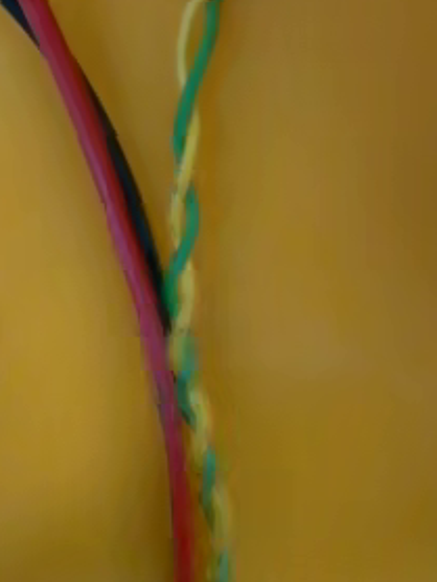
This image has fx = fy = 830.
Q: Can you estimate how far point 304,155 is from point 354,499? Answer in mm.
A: Close to 33 mm.
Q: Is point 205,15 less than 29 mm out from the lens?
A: No
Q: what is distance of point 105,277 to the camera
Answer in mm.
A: Around 71 mm.
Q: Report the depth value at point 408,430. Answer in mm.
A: 79 mm.
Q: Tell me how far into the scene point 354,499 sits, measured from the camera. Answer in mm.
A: The depth is 81 mm.
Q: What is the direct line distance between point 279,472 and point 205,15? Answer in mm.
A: It's about 41 mm.
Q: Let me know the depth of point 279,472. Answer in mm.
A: Somewhere near 79 mm.
